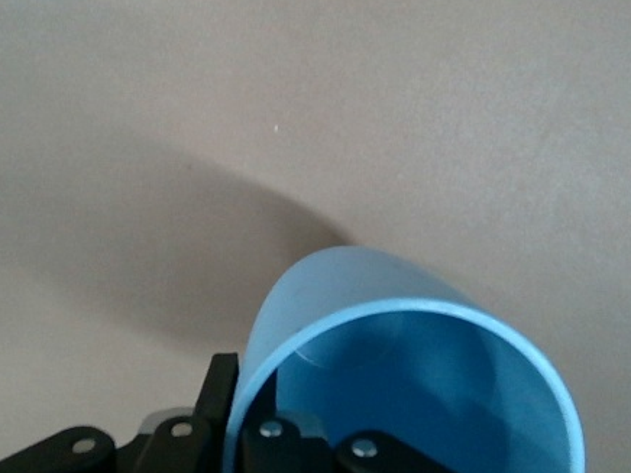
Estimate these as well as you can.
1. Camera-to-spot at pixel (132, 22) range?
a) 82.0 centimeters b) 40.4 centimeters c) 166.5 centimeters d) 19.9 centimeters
d
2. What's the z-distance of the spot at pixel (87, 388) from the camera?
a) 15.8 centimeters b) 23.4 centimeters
b
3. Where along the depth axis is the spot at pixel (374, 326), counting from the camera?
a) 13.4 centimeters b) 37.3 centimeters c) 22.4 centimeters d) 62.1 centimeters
c
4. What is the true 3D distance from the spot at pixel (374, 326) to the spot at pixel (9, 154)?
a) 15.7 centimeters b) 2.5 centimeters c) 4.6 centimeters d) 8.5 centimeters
a
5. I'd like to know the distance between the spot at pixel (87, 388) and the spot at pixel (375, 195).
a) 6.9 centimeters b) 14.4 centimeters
b
